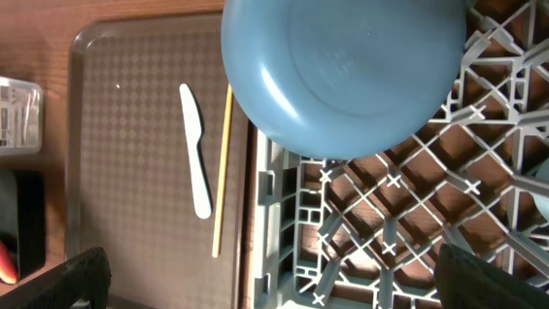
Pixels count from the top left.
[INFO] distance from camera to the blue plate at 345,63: 0.220 m
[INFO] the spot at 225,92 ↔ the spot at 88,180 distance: 0.263 m
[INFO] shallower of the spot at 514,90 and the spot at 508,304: The spot at 508,304
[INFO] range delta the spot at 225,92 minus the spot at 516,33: 0.108 m
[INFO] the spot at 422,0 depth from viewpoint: 0.221 m
